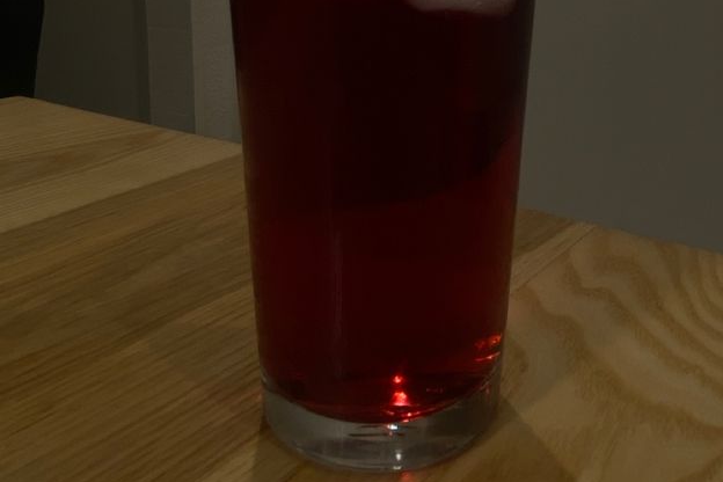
Measured from the camera, the clear glass tumbler at pixel (381, 103) is 30.4 cm away.
The distance from the camera to the glass base at pixel (385, 437) is 31.1 cm.
From where the picture was taken, pixel (182, 446) is about 32.2 cm away.
The image puts pixel (662, 362) at a depth of 36.8 cm.
The z-distance from the camera to pixel (221, 406) is 34.0 cm.
The depth at pixel (588, 450) is 32.2 cm.
